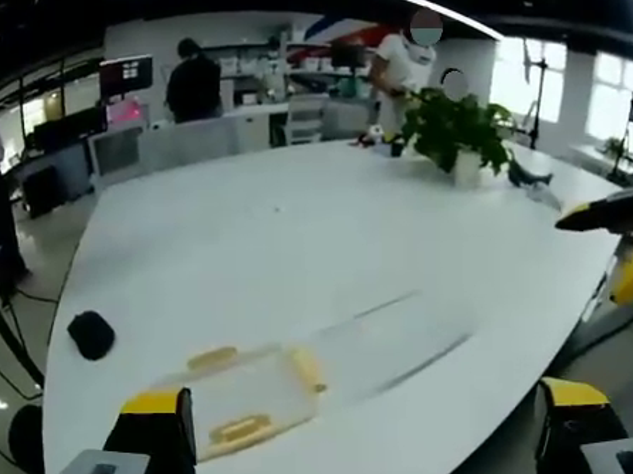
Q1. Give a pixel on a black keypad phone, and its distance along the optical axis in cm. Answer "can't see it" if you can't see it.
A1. can't see it

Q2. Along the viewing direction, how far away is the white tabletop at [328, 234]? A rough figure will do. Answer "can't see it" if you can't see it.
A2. It's about 58 cm away.

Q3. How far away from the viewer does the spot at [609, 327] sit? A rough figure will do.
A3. 24 cm.

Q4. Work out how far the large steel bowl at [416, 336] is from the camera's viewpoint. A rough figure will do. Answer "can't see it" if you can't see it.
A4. can't see it

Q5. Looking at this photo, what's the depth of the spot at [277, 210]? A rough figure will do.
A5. The spot at [277, 210] sits about 68 cm away.

